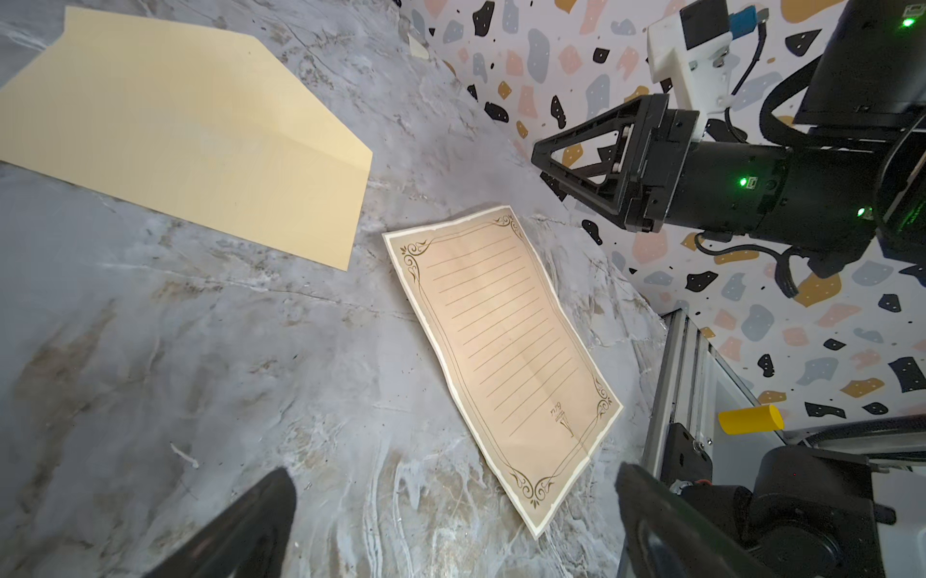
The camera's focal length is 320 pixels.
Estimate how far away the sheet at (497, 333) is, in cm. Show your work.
Real span ≈ 26.0 cm
Opposite edges: (437, 225), (578, 475)
Span in the image = sqrt((578 - 437)^2 + (475 - 225)^2) = 287 px
Distance from the camera = focal length * real span / span in the image = 320 * 26.0 / 287 = 29.0 cm
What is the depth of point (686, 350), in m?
0.49
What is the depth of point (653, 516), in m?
0.07
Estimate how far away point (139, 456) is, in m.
0.17
